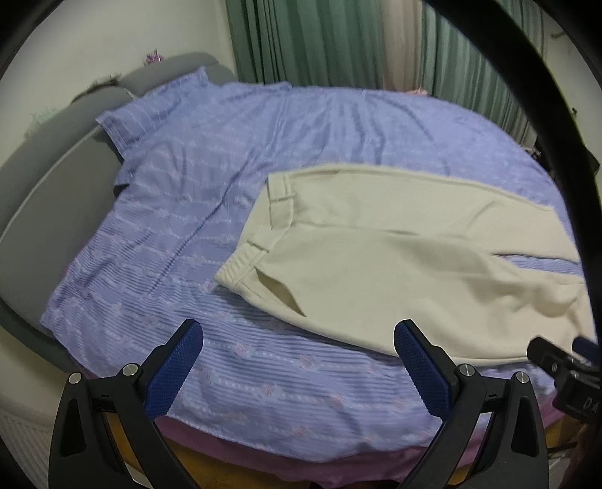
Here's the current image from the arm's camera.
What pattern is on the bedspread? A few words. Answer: Stripes with small floral motifs
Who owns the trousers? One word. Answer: Unknown
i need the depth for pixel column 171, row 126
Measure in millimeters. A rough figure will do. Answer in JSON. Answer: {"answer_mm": 561}
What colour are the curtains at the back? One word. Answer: Green
